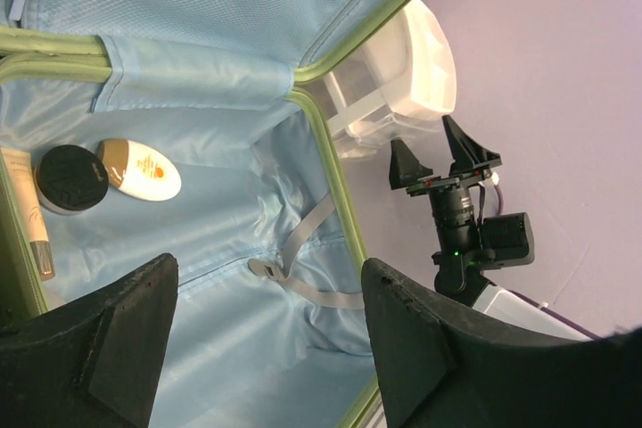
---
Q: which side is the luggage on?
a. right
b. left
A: b.
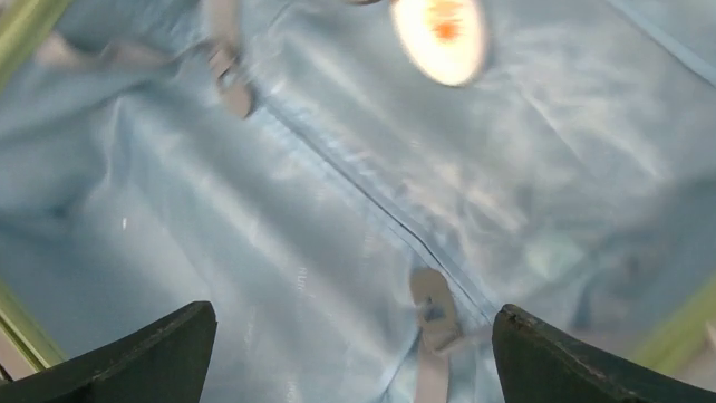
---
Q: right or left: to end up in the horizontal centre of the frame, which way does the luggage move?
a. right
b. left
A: a.
